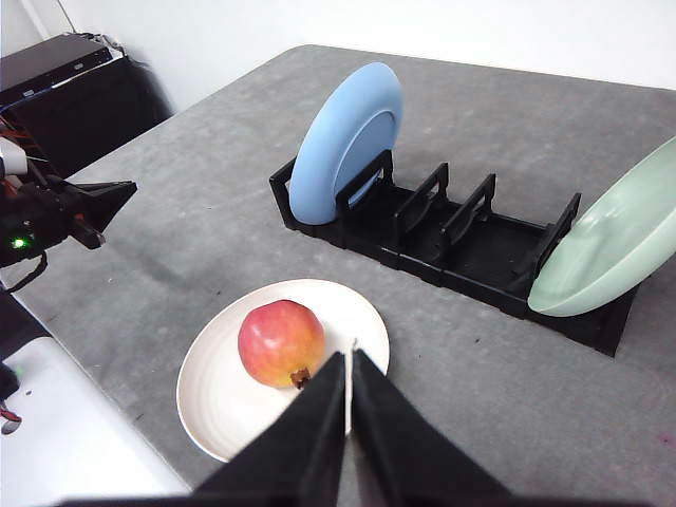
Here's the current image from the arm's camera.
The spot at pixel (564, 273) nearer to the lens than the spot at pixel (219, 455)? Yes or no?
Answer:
no
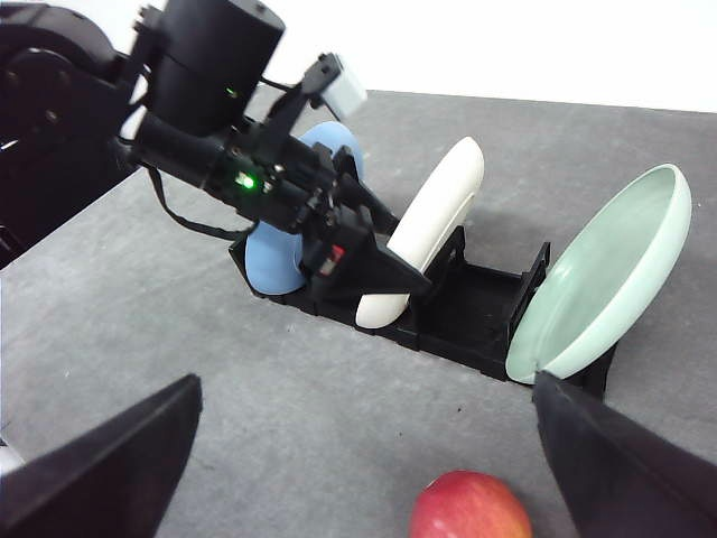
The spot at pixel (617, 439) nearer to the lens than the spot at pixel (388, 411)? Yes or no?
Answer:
yes
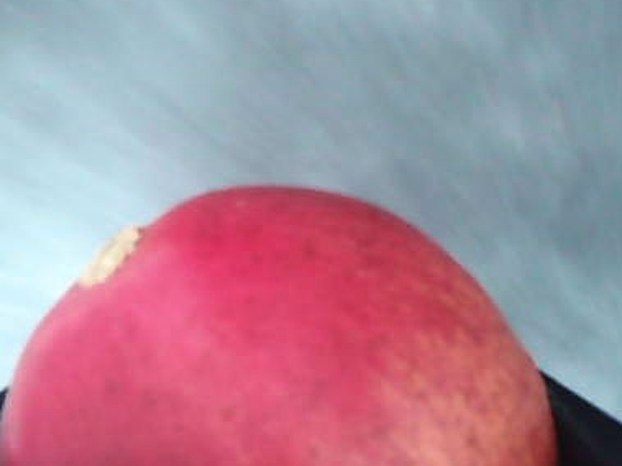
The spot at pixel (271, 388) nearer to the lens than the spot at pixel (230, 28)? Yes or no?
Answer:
yes
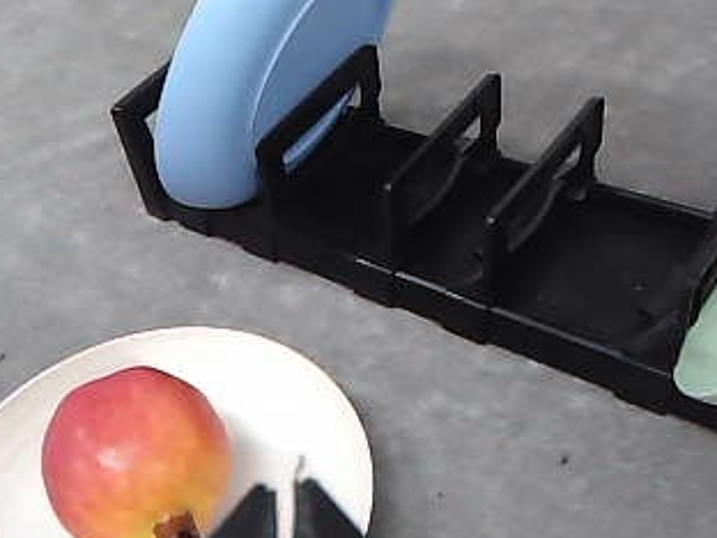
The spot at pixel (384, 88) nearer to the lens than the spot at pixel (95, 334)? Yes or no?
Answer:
no
